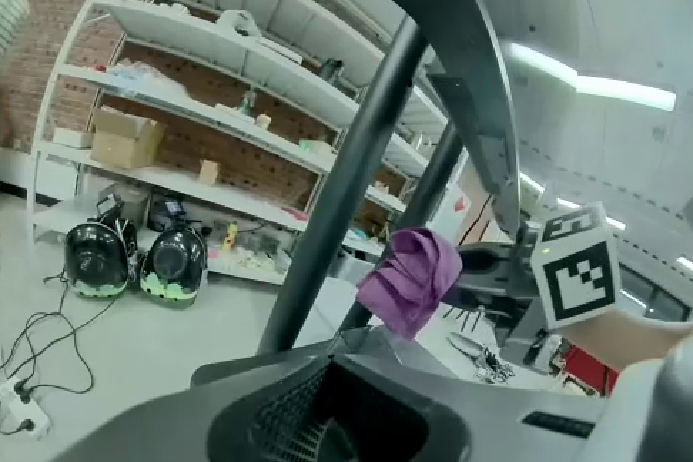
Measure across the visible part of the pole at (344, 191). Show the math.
Real size ~ 4.6 cm
Edge pixels: (325, 182), (361, 199)
Apparent size = sqrt((361 - 325)**2 + (199 - 182)**2) = 40 px
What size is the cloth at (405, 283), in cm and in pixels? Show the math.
Real size ~ 10.3 cm
Edge pixels: (381, 320), (439, 235)
Apparent size = sqrt((439 - 381)**2 + (320 - 235)**2) = 103 px
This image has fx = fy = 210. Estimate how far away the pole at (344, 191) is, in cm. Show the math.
Depth = focal length * real size / apparent size = 210 * 4.6 / 40 = 24.1 cm
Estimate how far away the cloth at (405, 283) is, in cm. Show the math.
Depth = focal length * real size / apparent size = 210 * 10.3 / 103 = 21.0 cm
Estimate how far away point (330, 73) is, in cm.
112.6
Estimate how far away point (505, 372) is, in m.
1.729
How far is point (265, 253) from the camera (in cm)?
176.5
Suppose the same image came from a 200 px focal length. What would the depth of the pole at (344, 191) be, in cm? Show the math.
Depth = focal length * real size / apparent size = 200 * 4.6 / 40 = 23.0 cm
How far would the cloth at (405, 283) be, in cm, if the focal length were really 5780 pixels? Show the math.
Depth = focal length * real size / apparent size = 5780 * 10.3 / 103 = 578.0 cm
